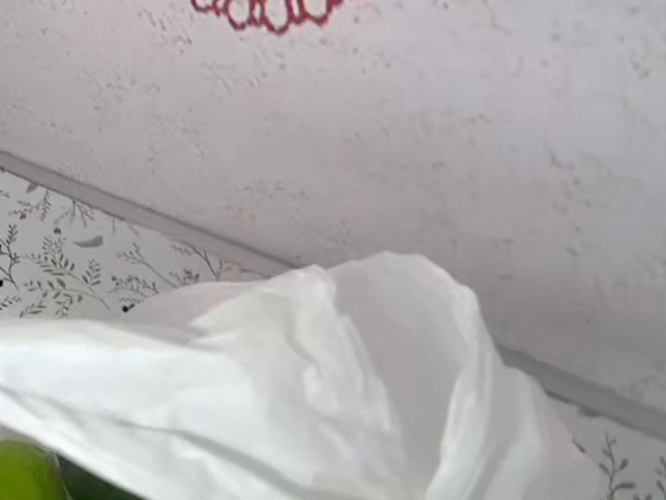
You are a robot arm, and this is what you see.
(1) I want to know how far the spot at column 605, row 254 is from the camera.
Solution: It's roughly 53 cm from the lens.
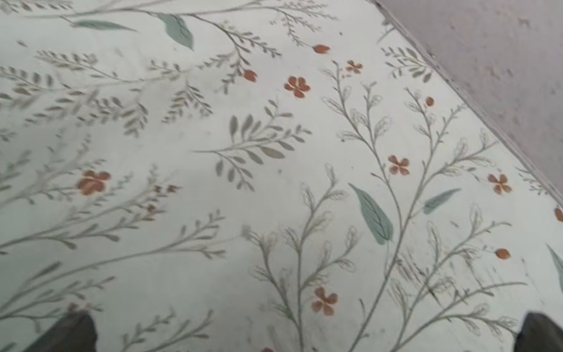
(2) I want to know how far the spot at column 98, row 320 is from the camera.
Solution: It's roughly 20 cm from the lens.
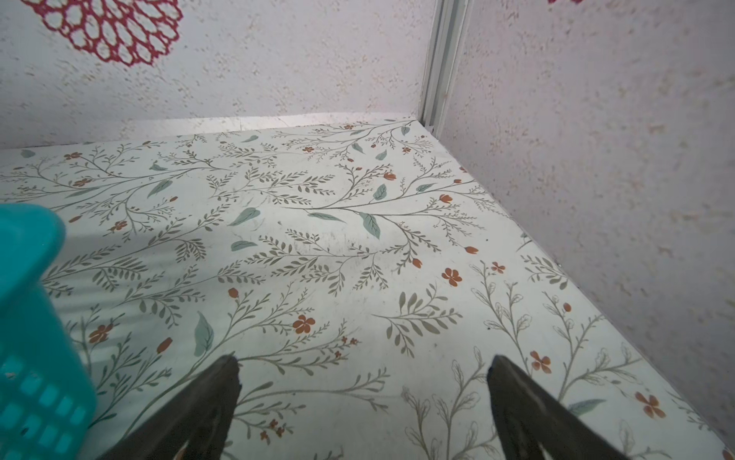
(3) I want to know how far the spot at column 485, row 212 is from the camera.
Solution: It's roughly 29 cm from the lens.
